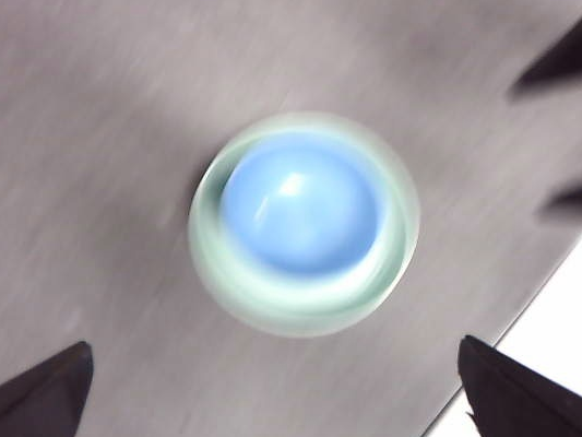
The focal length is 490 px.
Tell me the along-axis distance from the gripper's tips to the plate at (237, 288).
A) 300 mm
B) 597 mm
A) 300 mm
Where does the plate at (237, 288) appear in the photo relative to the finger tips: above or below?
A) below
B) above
B) above
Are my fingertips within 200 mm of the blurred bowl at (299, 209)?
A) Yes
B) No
B) No
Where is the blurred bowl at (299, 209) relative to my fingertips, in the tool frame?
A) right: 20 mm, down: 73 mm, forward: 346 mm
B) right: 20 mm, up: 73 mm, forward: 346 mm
A) right: 20 mm, down: 73 mm, forward: 346 mm
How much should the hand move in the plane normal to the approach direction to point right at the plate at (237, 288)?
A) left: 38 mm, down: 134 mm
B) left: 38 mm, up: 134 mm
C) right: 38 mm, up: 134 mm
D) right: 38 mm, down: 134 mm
A) left: 38 mm, down: 134 mm
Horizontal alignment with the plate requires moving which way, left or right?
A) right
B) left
B) left
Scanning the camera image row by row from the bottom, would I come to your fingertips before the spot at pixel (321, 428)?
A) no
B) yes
A) no
